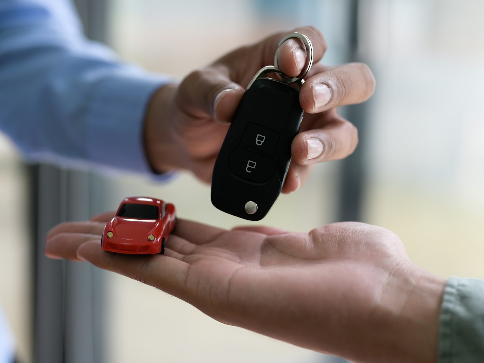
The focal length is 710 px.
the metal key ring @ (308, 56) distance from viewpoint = 36.8 cm
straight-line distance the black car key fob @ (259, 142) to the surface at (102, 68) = 18.6 cm
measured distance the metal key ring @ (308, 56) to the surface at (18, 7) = 24.9 cm
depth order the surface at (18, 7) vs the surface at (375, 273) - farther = the surface at (18, 7)
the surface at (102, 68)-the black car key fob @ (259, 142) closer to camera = the black car key fob @ (259, 142)
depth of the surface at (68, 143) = 49.8 cm
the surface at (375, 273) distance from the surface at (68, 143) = 25.8 cm
